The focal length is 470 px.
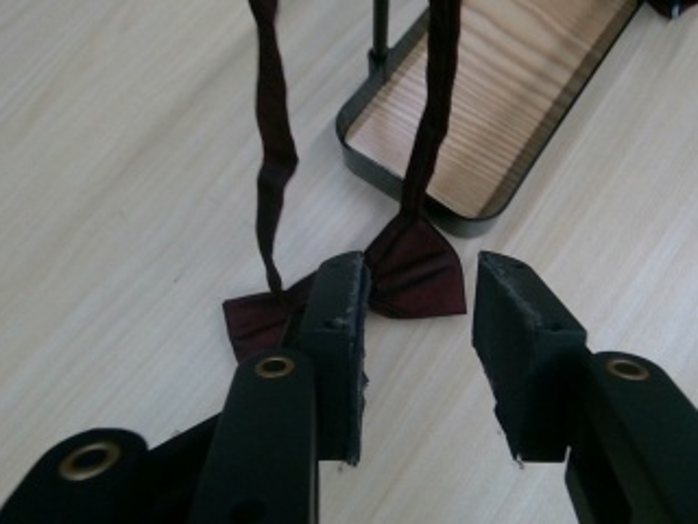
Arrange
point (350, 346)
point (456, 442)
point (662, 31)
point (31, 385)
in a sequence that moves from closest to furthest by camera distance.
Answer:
point (350, 346) → point (456, 442) → point (31, 385) → point (662, 31)

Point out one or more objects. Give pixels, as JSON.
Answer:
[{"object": "strap", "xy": [273, 140]}]

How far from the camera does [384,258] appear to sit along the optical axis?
251 mm

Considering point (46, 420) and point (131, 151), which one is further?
point (131, 151)

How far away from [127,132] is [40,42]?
94 millimetres

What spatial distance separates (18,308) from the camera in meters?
0.26

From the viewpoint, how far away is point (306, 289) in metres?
0.25

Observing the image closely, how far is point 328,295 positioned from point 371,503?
17.3cm

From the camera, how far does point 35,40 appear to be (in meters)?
0.31

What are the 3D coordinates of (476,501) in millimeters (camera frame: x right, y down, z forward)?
(60, 113, 218)

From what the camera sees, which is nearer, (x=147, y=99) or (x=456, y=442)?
(x=456, y=442)

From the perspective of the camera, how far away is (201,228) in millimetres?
266

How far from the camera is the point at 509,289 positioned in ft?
0.28

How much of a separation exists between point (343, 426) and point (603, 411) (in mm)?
40

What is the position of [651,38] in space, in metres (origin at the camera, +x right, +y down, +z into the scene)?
(0.187, -0.138, 0.279)

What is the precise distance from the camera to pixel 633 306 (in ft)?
0.77

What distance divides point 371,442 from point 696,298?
18.3 cm

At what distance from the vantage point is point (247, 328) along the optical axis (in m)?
0.25
